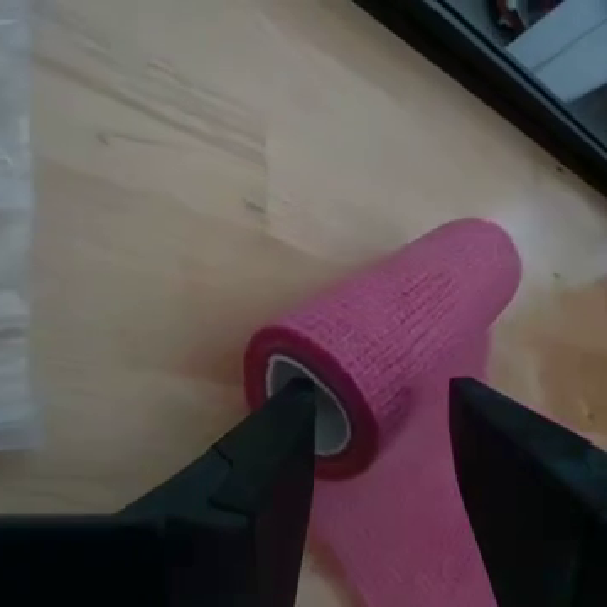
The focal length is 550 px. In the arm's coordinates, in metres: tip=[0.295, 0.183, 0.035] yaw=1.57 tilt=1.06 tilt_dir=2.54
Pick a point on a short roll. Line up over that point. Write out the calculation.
Short roll: at (395, 329)
Going straight down, the gripper lands at: (377, 404)
Error right in the image ≈ 0.008 m
Error up in the image ≈ 0.019 m
Image right, in the arm's axes = (cos(yaw), sin(yaw)) = (cos(1.57), sin(1.57)) = (0.001, 1.000)
Image up, in the arm's axes = (-sin(yaw), cos(yaw)) = (-1.000, 0.001)
Move = error right × image right + error up × image up = 0.008 × (0.001, 1.000) + 0.019 × (-1.000, 0.001) = (-0.019, 0.008) m
Goal = tip + move = (0.295, 0.183) + (-0.019, 0.008) = (0.276, 0.191) m
Distance to move = √((-0.019)² + 0.008²) = 0.021 m
Lined up before the move (within 0.02 m)? 0.021 ≥ 0.02, so no
